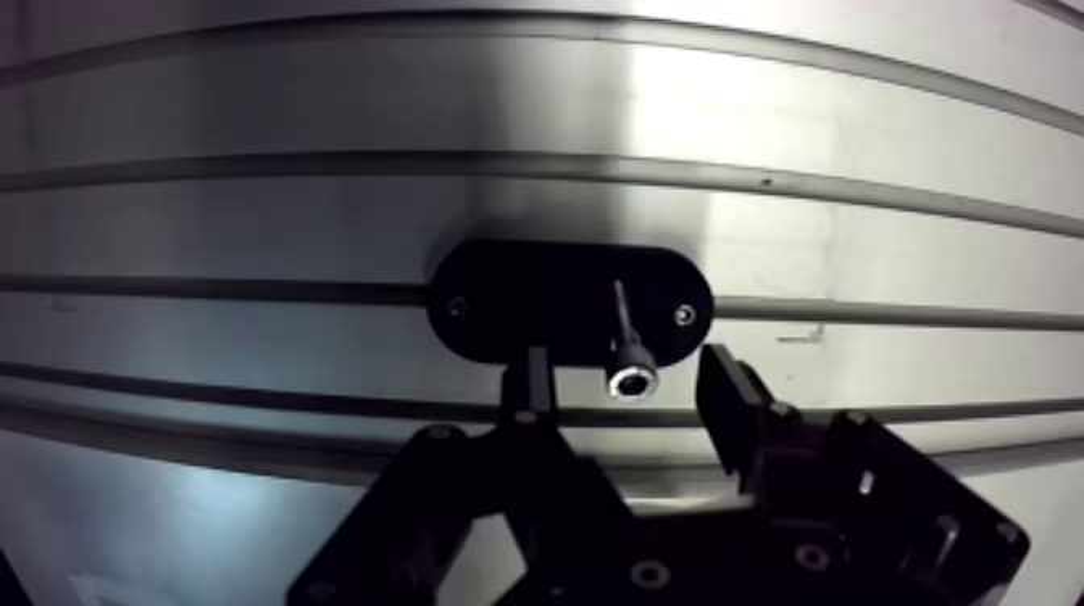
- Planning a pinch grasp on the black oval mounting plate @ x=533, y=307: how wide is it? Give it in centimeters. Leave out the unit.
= 4.4
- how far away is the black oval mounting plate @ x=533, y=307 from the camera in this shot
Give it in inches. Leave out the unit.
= 8.6
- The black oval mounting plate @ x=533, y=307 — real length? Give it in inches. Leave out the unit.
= 4.1
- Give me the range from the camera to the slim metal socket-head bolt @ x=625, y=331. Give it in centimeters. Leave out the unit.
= 19.7
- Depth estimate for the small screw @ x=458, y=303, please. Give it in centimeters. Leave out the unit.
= 21.8
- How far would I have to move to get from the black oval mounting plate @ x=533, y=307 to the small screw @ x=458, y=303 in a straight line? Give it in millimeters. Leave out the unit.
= 26
